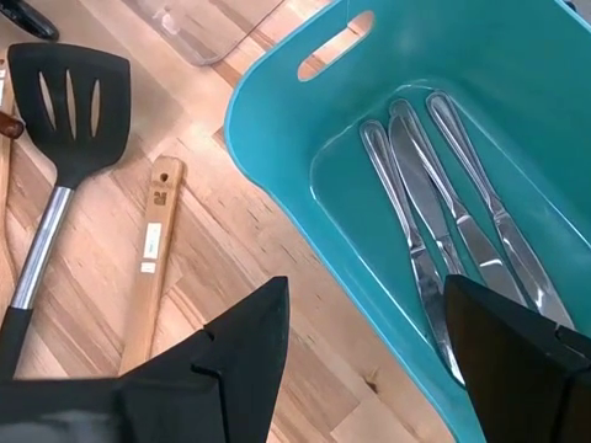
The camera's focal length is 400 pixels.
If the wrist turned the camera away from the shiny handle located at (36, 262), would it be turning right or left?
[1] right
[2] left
1
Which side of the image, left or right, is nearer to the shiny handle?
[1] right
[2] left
2
